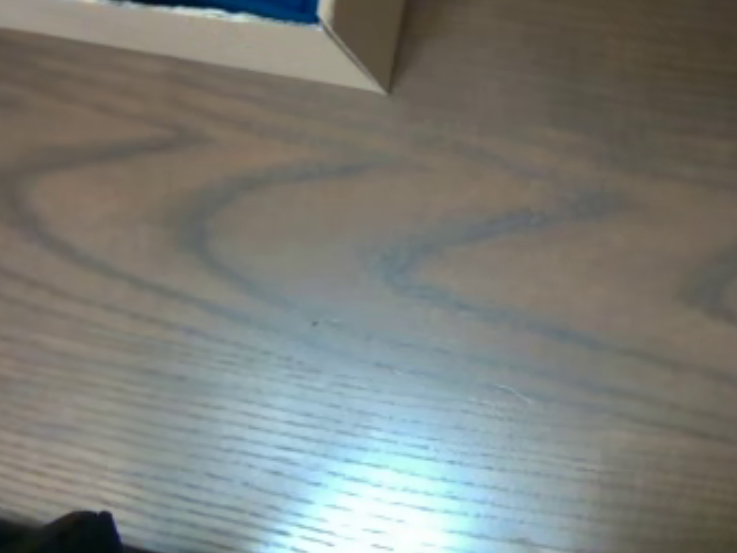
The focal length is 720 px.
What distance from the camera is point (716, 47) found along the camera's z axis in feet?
0.963

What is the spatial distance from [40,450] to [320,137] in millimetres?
206

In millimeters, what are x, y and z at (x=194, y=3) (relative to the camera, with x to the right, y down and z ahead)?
(-72, -116, 317)

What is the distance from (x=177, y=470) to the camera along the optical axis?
352 millimetres

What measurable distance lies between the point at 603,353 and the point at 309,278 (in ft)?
0.453

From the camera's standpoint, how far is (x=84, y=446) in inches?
14.24

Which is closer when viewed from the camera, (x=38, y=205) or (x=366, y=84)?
(x=366, y=84)

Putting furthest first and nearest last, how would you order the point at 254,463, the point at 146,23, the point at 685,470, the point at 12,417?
the point at 12,417 > the point at 254,463 > the point at 685,470 > the point at 146,23

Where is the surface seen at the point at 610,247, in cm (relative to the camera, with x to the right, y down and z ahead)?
(10.7, -1.3, 30.5)

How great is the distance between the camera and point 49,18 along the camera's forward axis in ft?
0.997

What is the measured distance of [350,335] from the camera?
1.088 feet

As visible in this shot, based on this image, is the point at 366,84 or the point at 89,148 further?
the point at 89,148

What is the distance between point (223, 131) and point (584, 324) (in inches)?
7.37

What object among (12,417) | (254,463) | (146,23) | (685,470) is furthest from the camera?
(12,417)

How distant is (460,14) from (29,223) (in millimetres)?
227

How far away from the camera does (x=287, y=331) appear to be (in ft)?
1.109

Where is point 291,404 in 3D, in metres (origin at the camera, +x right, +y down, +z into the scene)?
(-0.035, 0.060, 0.339)

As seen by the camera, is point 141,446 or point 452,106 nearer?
point 452,106

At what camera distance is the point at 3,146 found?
366mm

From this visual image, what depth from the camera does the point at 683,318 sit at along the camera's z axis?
0.299 metres

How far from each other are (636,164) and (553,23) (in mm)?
72

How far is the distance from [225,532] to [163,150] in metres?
0.182

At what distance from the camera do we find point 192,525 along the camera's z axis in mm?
351
